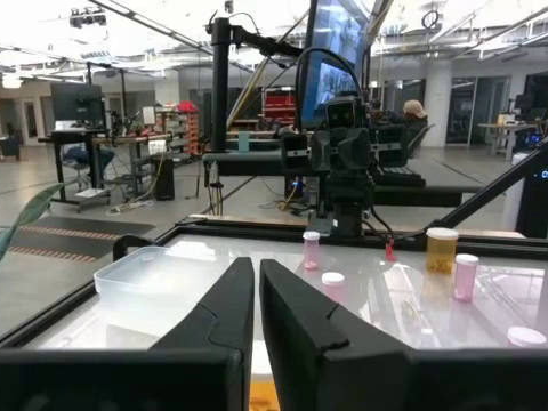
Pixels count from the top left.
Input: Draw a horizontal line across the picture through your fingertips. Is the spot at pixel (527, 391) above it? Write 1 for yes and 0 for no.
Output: 0
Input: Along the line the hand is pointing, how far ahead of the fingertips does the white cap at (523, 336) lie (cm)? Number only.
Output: 19.6
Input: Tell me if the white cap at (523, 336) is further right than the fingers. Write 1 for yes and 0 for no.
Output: 1
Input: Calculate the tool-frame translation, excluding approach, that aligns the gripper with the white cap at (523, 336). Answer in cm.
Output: 27.9 right; 18.1 down
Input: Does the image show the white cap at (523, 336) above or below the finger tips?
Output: below
